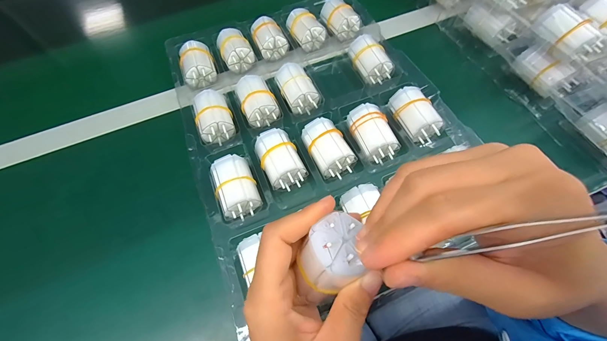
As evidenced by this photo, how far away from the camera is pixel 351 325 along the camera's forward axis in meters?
0.149

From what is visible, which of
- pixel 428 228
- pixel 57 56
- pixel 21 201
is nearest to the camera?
pixel 428 228

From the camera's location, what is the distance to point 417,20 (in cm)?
41.6

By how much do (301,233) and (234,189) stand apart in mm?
122

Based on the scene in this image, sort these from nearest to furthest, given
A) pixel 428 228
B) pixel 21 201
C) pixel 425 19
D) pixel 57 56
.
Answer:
pixel 428 228
pixel 21 201
pixel 425 19
pixel 57 56

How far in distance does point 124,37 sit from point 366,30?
169.7 centimetres

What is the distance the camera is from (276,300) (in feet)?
0.475

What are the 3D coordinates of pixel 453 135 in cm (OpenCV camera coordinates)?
(16.4, -3.8, 29.8)

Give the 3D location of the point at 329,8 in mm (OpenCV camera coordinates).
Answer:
(37, -231, 391)

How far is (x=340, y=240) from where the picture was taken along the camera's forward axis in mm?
155

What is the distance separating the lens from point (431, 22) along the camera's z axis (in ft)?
1.331

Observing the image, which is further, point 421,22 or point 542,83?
point 421,22

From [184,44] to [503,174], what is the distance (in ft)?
1.293

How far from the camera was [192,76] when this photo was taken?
34.6cm

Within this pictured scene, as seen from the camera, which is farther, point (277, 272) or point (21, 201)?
point (21, 201)

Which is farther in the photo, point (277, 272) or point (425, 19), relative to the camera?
point (425, 19)

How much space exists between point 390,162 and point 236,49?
23.7 cm

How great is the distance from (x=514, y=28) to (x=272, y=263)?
395 mm

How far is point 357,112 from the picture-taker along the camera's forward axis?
0.970ft

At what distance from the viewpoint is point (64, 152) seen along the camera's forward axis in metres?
0.316

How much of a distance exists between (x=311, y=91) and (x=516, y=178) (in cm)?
23.6

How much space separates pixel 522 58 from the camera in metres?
0.330

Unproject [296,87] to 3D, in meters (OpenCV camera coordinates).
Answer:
(-0.008, -0.095, 0.314)
